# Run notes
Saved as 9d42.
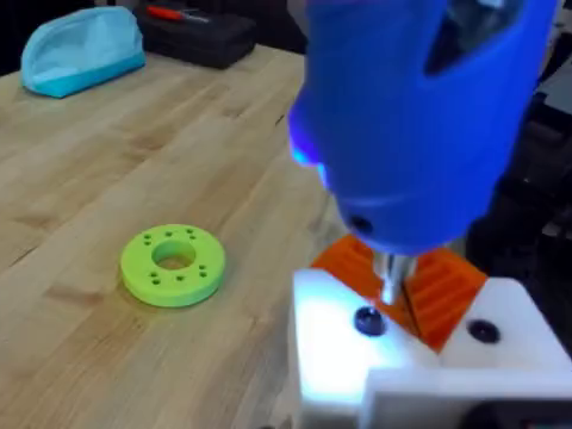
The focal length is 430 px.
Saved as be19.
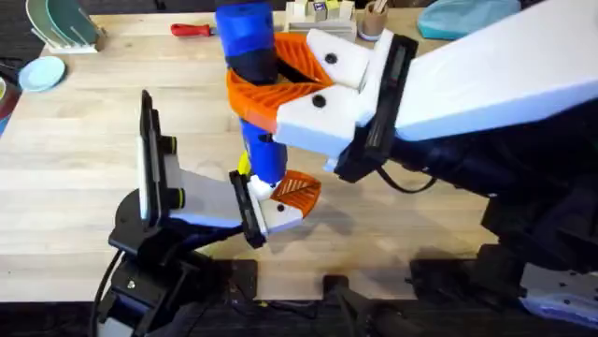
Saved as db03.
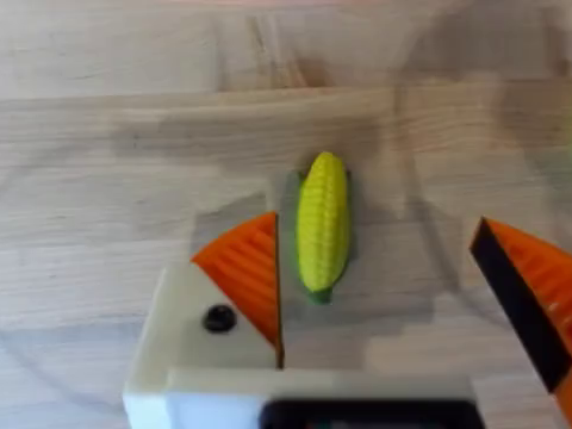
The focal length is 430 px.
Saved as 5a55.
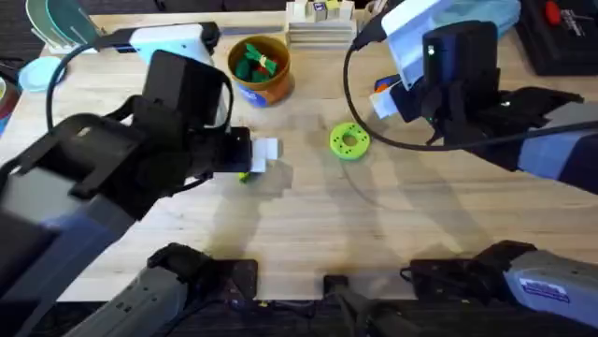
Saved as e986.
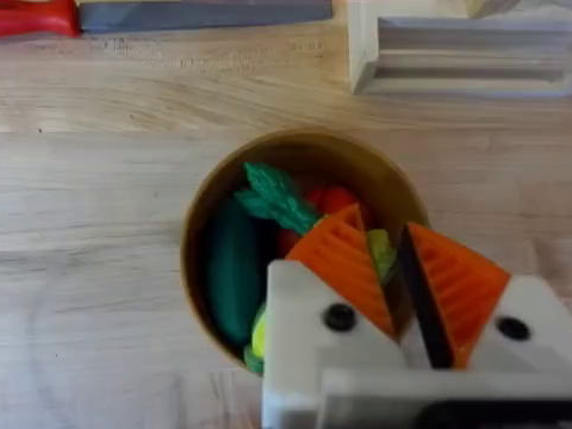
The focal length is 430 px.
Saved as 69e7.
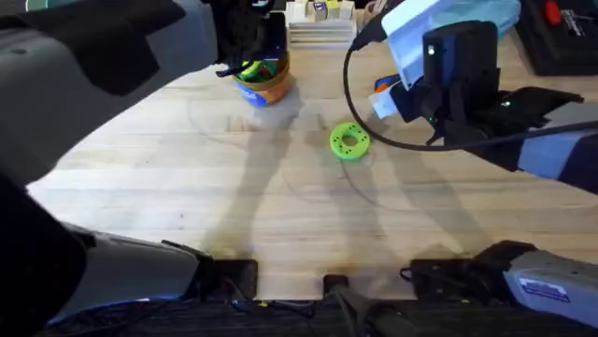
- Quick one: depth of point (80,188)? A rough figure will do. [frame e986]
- The distance between the camera and point (80,188) comes out to 13 inches.
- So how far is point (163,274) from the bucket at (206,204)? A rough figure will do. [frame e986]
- Point (163,274) and the bucket at (206,204) are 4 inches apart.
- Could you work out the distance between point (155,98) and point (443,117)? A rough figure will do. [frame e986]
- Point (155,98) and point (443,117) sit about 9 inches from each other.
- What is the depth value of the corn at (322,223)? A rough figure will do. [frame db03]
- In camera coordinates, the corn at (322,223) has a depth of 10 inches.
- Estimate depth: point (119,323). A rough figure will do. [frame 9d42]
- Point (119,323) has a depth from the camera of 13 inches.
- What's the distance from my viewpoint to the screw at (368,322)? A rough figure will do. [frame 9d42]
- Measured from the camera, the screw at (368,322) is 5 inches away.
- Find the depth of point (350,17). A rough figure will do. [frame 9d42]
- The distance between the camera and point (350,17) comes out to 3 inches.
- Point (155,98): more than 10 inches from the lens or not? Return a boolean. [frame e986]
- True
